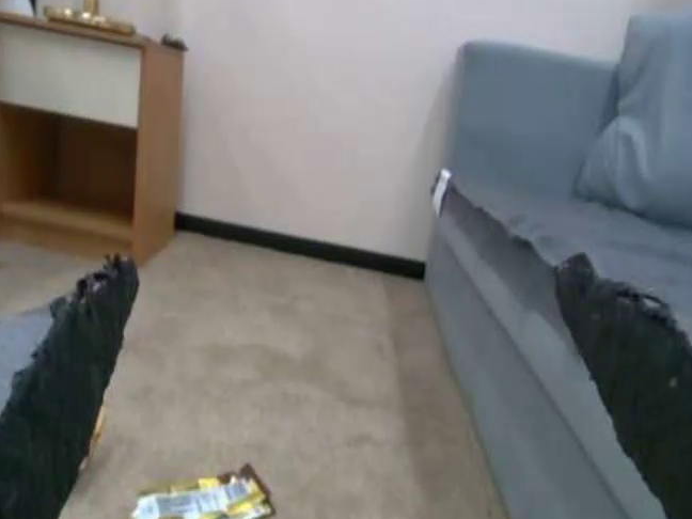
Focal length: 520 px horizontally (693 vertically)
### Which is more close to camera, the yellow-and-black wrapper at [198, 516] or the surface at [91, 141]?
The yellow-and-black wrapper at [198, 516].

### Answer this for the image: the surface at [653, 236] closer to the camera than the surface at [294, 325]?
Yes.

### I want to know how far the surface at [513, 482] is from the camera. (in mm)
739 millimetres.

### how far away is the surface at [107, 466] from the camera in this shot
(in mm)
676 millimetres.

### How much distance separates the camera from the surface at [75, 130], in mm?
1555 millimetres.

### distance from camera to the surface at [379, 332], in mm?
1265 millimetres.

### What's the length of the vector from the surface at [379, 332] to the yellow-and-black wrapper at [198, 516], in mm?
707 millimetres.

